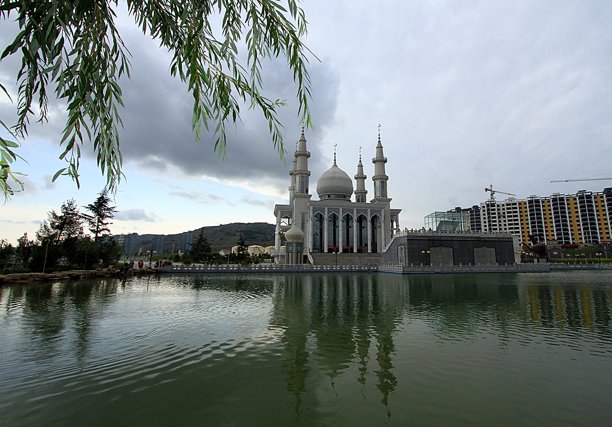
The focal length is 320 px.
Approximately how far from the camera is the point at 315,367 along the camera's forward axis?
20.4ft

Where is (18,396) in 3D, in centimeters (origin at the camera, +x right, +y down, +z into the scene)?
(-438, 279, 488)

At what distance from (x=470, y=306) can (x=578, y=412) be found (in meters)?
9.21

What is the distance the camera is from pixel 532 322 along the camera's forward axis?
1037cm

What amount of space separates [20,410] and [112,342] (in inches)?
132

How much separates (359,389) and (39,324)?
9.97 m

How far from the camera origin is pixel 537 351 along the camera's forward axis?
7297 millimetres

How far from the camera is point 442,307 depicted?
1319cm

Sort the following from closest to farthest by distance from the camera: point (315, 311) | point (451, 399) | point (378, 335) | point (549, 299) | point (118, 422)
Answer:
point (118, 422)
point (451, 399)
point (378, 335)
point (315, 311)
point (549, 299)

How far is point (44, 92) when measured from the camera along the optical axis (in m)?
3.74

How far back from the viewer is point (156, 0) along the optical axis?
165 inches

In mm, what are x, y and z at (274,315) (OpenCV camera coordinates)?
(-1107, 3601, 11305)

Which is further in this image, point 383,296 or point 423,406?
point 383,296

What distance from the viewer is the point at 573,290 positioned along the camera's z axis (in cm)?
1912

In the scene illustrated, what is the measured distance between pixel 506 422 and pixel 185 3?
265 inches

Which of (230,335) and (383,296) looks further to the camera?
(383,296)

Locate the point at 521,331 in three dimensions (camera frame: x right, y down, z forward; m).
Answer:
(6.12, 3.35, 9.07)

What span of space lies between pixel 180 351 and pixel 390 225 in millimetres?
53610

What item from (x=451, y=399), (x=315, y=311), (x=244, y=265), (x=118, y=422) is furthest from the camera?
(x=244, y=265)

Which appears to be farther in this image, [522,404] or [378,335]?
[378,335]

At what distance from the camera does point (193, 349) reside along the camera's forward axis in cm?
736

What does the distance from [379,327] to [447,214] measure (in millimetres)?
68875

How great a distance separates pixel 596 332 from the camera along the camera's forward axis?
29.7ft
